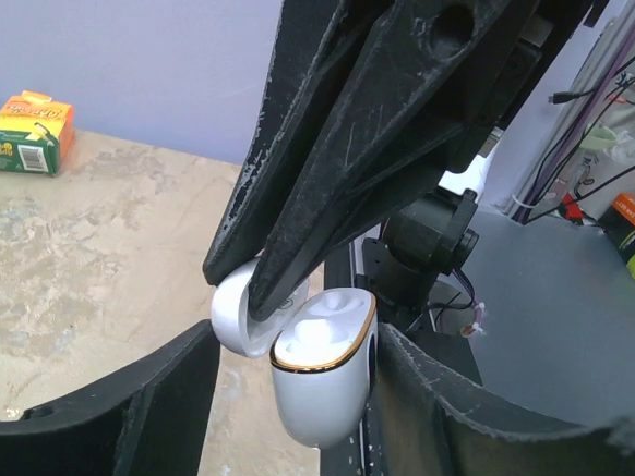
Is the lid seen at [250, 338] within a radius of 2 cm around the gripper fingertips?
No

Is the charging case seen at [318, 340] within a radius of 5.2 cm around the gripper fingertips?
Yes

